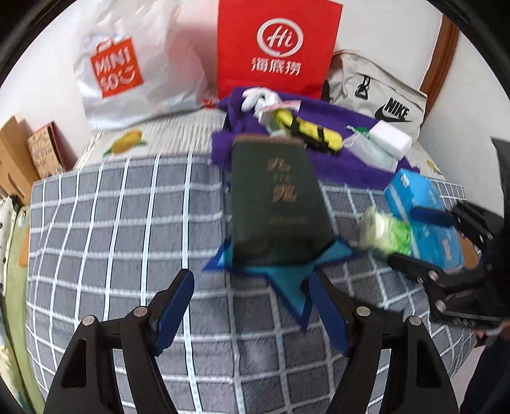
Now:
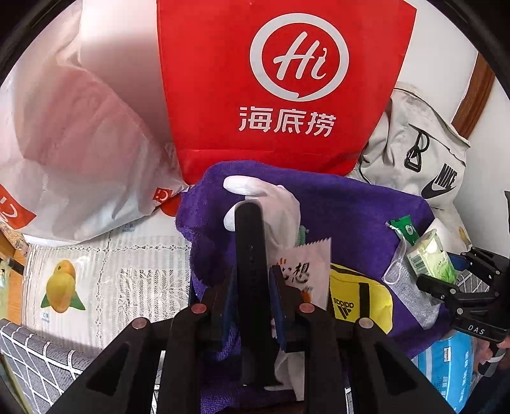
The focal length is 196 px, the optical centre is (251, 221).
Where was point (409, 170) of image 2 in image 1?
[358, 98]
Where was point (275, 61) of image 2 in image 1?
[268, 38]
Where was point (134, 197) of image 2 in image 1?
[194, 94]
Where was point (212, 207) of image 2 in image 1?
[237, 98]
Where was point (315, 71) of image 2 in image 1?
[286, 43]
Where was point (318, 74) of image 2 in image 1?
[287, 44]
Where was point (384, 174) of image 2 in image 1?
[343, 102]
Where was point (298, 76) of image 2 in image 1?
[278, 45]
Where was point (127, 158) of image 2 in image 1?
[195, 75]
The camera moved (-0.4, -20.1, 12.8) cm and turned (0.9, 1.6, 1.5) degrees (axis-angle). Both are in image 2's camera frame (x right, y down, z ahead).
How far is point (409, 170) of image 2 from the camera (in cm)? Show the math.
In image 1: (358, 98)
Lens distortion: too large to triangulate
Depth ≈ 20.9 cm
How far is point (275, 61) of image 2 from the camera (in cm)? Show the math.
In image 1: (268, 38)
Lens distortion: too large to triangulate
Depth ≈ 11.4 cm
